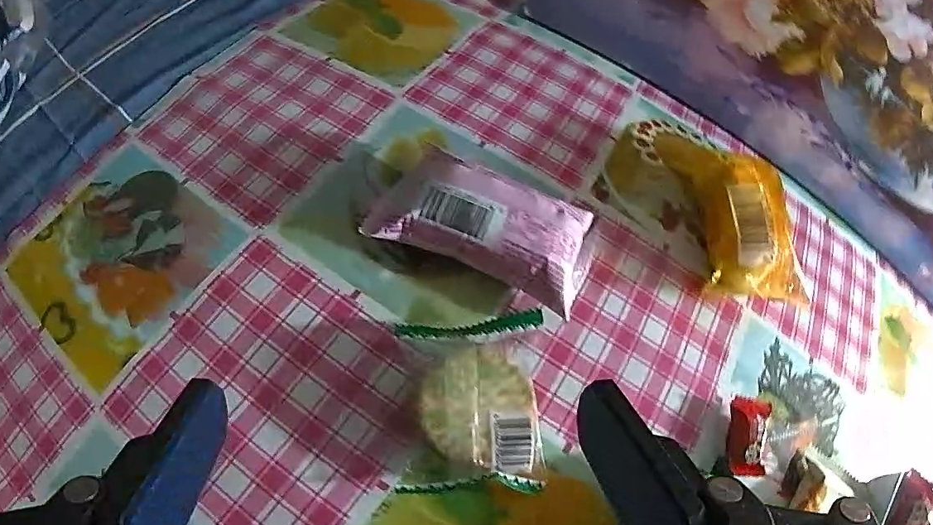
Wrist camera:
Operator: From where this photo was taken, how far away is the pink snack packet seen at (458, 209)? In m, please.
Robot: Its depth is about 0.228 meters.
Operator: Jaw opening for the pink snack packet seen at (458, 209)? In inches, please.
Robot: Just about 1.8 inches.
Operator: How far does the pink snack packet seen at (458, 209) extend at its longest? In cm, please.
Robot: Looks like 10.2 centimeters.
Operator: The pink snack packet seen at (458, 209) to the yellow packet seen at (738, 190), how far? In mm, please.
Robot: About 162 millimeters, straight-line.
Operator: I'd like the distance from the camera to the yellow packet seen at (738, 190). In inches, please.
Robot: The depth is 9.2 inches.
